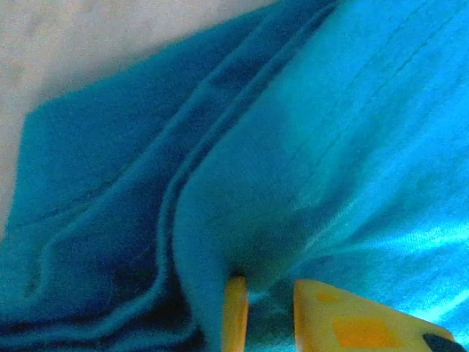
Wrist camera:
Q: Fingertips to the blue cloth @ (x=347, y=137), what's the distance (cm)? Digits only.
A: 4.7
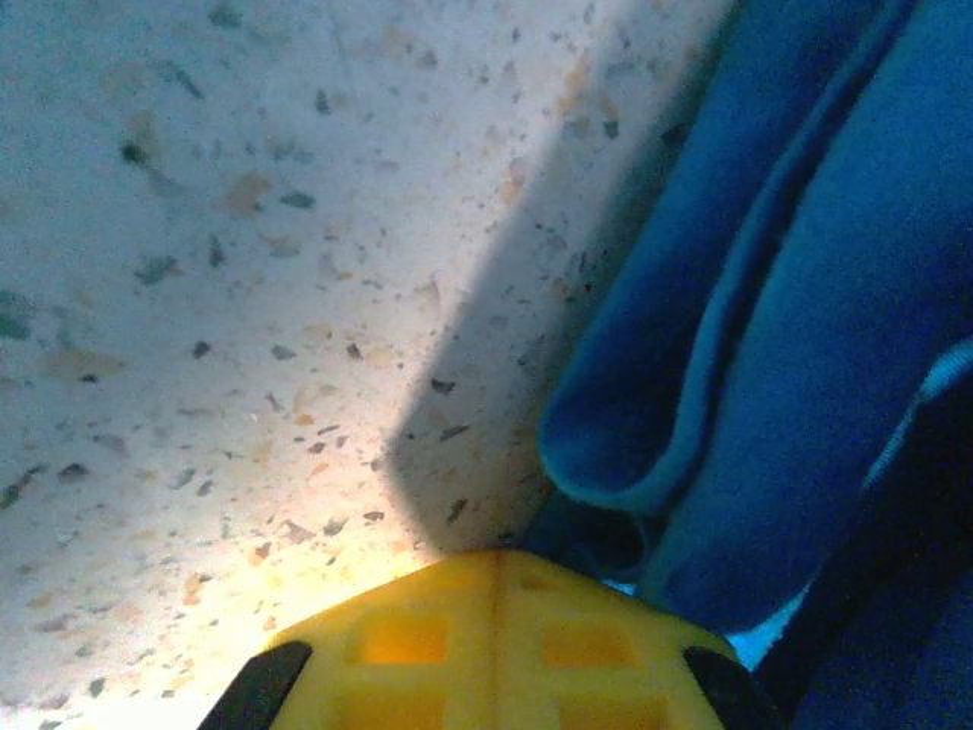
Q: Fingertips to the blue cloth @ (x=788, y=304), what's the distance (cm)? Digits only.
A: 6.1
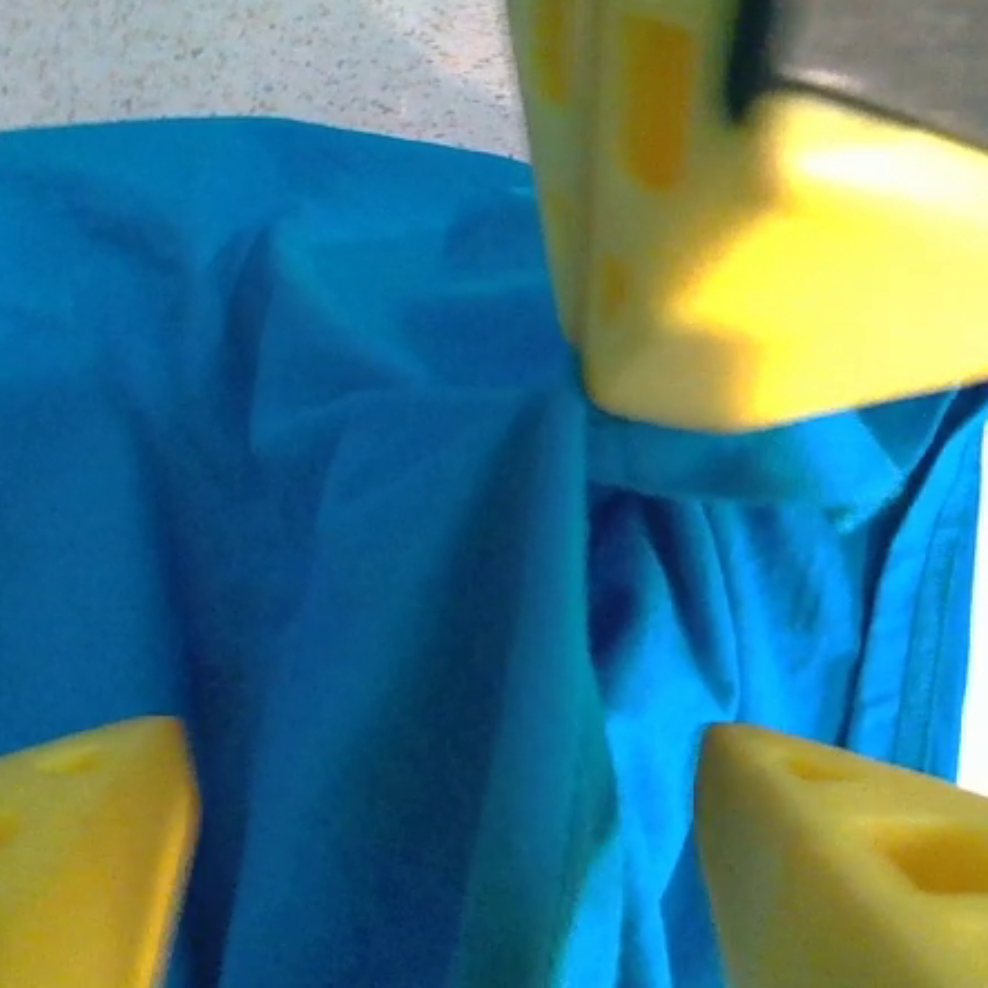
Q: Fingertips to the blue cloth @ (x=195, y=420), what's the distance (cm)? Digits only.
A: 17.5
